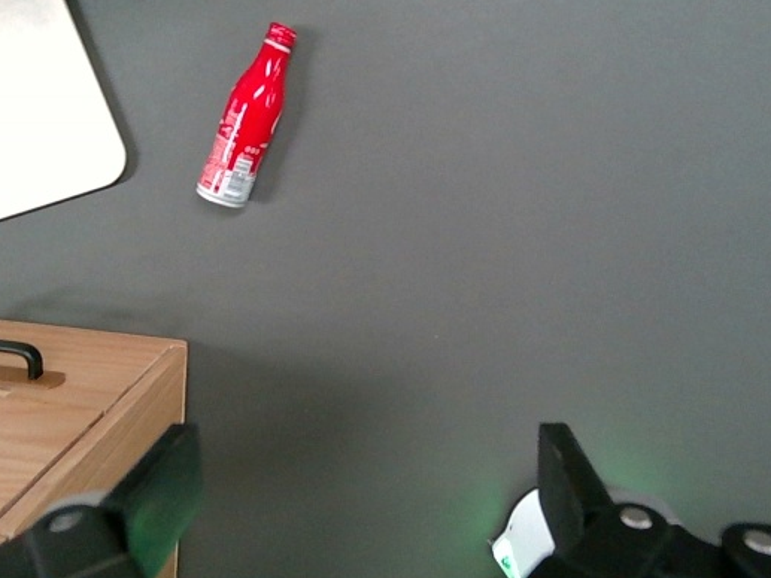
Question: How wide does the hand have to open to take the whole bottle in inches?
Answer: Approximately 2.0 inches

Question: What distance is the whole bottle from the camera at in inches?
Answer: Approximately 22.2 inches

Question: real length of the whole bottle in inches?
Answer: Approximately 7.4 inches

